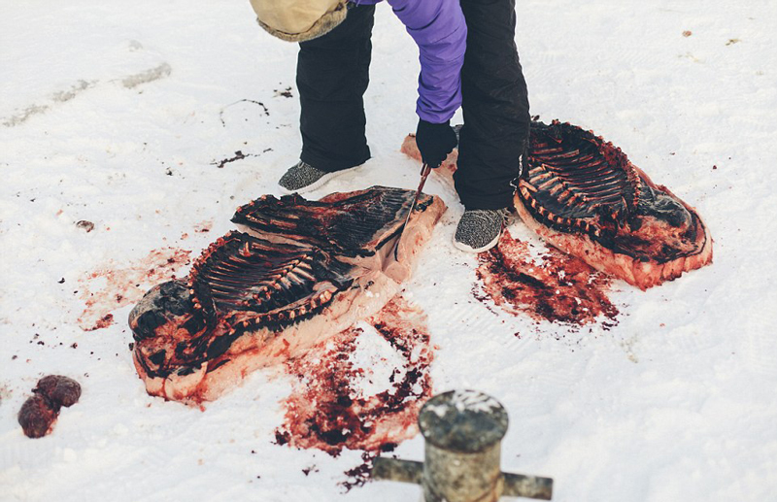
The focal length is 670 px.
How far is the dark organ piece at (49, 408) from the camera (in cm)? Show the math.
Opposite edges: (73, 379), (23, 433)
True span ≈ 27.7 cm
Span in the image = √((73 − 23)² + (433 − 379)²) = 74 px
Depth = focal length × true span ÷ span in the image = 670 × 27.7 ÷ 74 = 250.8 cm
